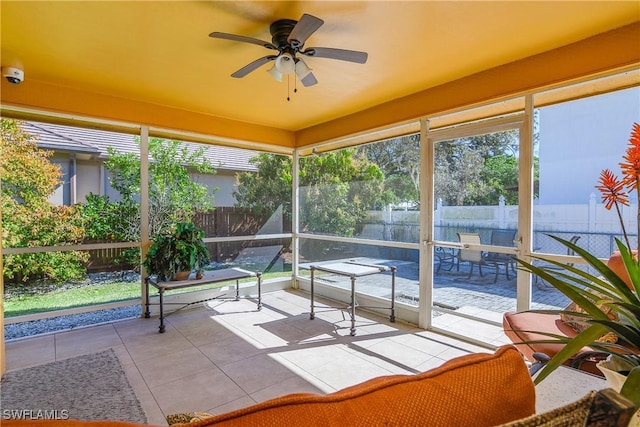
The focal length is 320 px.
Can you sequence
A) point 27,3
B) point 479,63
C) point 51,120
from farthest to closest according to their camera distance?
point 51,120
point 479,63
point 27,3

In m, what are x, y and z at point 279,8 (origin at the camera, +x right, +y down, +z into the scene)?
(-0.26, -1.30, 2.04)

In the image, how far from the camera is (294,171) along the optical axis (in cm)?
550

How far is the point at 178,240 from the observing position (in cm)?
383

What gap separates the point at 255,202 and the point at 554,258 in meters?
3.90

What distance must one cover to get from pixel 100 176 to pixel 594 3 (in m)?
4.79

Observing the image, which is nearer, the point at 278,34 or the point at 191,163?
the point at 278,34

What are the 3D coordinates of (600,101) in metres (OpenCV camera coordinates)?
(2.26, -0.90, 2.58)

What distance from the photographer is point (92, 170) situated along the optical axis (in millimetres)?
3781

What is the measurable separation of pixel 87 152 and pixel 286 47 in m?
2.92

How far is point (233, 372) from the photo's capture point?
2.67 m

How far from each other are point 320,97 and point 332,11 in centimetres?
167

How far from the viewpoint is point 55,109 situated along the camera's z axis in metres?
3.37

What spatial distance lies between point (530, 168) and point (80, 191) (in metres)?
4.71

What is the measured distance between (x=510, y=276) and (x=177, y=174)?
4158 mm

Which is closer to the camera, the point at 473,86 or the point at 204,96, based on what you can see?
the point at 473,86

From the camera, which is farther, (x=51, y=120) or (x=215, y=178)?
(x=215, y=178)

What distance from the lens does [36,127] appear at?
3.44 meters

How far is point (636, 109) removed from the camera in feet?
7.89

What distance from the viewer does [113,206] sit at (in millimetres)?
3945

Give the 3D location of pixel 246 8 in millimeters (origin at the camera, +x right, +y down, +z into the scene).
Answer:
(-468, -1305, 2041)

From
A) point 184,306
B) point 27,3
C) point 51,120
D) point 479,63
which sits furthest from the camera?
point 184,306

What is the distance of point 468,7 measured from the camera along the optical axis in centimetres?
202
